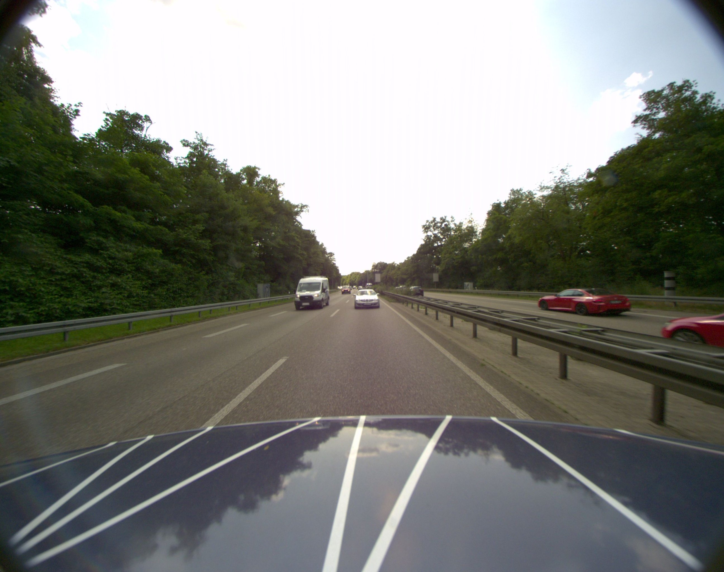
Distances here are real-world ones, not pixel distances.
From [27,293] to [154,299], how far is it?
4501mm

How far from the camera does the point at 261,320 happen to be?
46.1 feet

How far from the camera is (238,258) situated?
27.9 m

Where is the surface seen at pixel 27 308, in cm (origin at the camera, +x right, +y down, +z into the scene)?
(-1140, 67, 863)

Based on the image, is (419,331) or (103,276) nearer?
(419,331)

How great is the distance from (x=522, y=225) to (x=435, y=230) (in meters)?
46.2

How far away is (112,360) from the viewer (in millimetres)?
6536

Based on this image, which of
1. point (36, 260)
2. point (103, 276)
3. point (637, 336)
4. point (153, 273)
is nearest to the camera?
point (637, 336)

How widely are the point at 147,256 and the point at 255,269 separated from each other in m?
13.7

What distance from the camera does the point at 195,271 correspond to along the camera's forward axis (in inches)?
699

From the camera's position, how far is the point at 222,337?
363 inches

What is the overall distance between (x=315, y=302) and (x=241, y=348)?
1078 centimetres

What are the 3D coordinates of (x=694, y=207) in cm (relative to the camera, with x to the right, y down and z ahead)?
(1762, -432, 1354)

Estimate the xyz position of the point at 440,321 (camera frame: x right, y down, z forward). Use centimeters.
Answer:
(357, 152, 1182)

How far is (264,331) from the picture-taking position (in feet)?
34.0

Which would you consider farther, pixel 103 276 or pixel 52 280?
pixel 103 276

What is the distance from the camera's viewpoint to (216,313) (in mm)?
15681

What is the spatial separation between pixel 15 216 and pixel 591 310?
25009mm

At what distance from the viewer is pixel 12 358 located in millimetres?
6251

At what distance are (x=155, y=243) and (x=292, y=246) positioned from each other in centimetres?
1837

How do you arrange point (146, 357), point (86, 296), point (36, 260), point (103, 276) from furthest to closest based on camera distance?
point (103, 276) > point (86, 296) > point (36, 260) > point (146, 357)

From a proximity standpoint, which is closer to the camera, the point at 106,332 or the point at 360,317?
the point at 106,332

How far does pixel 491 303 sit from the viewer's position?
23.7 m
